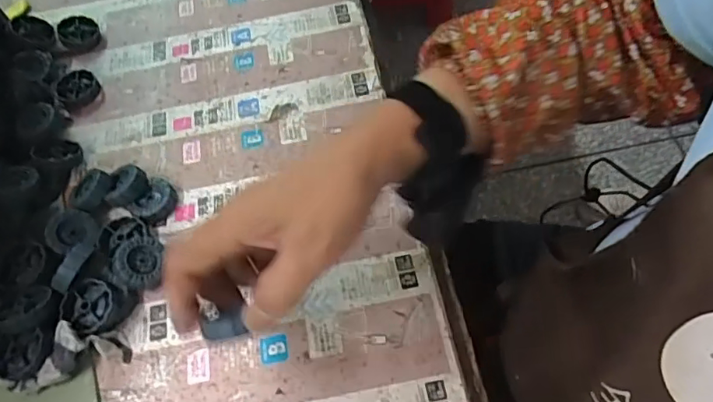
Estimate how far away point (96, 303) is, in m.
0.385
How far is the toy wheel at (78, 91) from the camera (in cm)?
51.3
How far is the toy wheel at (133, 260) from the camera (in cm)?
40.7
